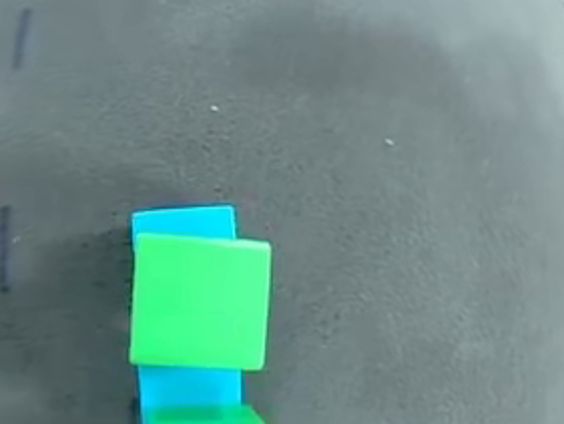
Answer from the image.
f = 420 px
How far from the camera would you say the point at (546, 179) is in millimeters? About 223 mm from the camera.
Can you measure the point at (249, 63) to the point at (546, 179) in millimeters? I get 186 mm.
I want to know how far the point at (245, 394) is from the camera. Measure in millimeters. I'd estimate 147 mm.
